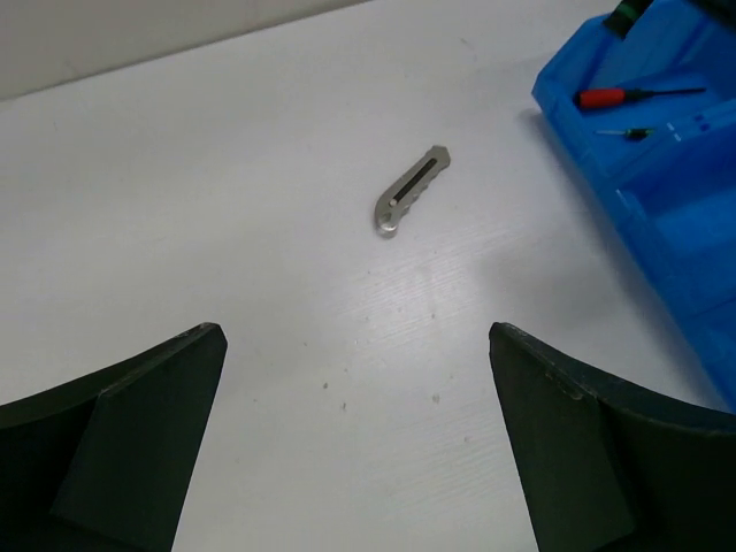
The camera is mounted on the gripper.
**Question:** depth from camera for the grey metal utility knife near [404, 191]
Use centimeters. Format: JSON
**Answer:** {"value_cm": 50.3}

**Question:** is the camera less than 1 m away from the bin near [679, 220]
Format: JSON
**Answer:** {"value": true}

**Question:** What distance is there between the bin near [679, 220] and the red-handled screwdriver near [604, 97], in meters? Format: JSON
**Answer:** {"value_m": 0.168}

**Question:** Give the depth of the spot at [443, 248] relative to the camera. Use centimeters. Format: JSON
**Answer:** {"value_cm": 48.8}

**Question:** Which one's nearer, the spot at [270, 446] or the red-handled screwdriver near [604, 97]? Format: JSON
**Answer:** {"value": "spot at [270, 446]"}

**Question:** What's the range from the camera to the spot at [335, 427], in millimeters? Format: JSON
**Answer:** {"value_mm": 428}

